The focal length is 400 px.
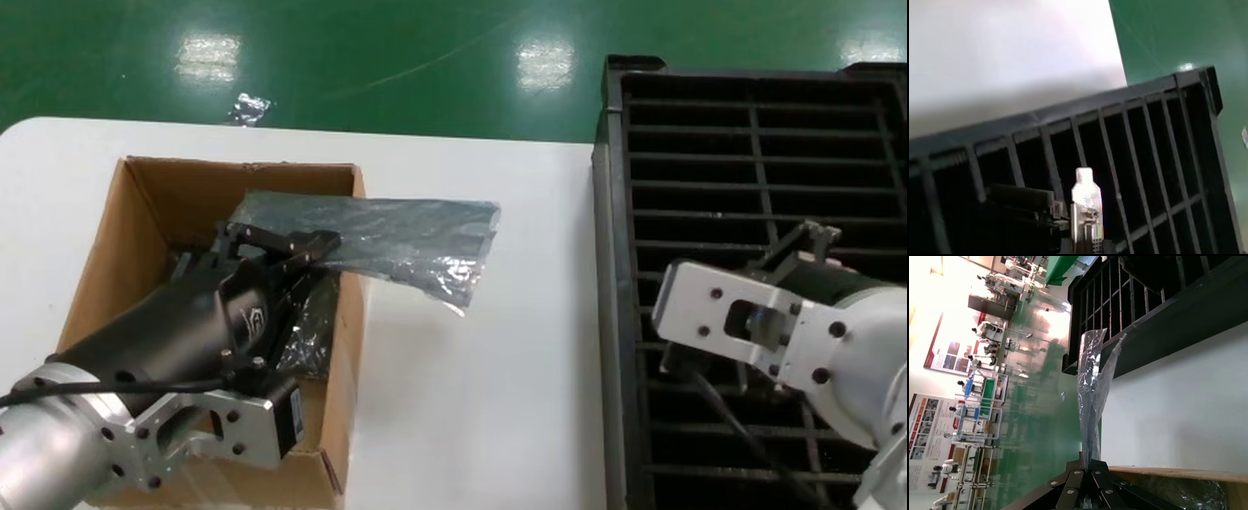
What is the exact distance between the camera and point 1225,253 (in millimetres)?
558

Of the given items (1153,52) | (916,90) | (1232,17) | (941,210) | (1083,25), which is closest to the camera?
(941,210)

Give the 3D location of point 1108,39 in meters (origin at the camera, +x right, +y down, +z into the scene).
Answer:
(0.048, -0.141, 0.636)

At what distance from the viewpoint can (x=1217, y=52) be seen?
234.6cm

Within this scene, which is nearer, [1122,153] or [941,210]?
[941,210]

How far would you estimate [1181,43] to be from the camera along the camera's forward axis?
210.8 cm

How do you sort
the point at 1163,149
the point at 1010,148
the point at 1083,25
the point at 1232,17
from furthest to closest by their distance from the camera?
1. the point at 1232,17
2. the point at 1083,25
3. the point at 1163,149
4. the point at 1010,148

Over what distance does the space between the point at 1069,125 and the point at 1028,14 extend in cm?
21.0

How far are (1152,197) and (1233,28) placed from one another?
90.67 inches

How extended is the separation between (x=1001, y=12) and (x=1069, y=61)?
0.124 metres

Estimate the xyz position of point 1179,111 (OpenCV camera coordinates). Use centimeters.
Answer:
(13.3, -2.1, 53.0)

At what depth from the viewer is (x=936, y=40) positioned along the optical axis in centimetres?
44.2

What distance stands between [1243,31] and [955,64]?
99.09 inches

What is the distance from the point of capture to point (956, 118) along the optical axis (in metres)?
0.451

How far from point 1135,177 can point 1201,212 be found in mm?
142

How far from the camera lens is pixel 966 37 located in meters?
0.468

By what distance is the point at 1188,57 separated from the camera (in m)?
2.144

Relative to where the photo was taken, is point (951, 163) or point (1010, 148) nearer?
point (951, 163)

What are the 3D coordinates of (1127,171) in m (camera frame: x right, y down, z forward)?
(0.056, 0.050, 0.461)

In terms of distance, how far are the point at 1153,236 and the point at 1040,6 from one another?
33.5 centimetres

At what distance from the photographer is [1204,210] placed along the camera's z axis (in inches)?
21.43

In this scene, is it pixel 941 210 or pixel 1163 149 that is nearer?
pixel 941 210

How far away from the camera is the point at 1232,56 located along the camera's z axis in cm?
245.1
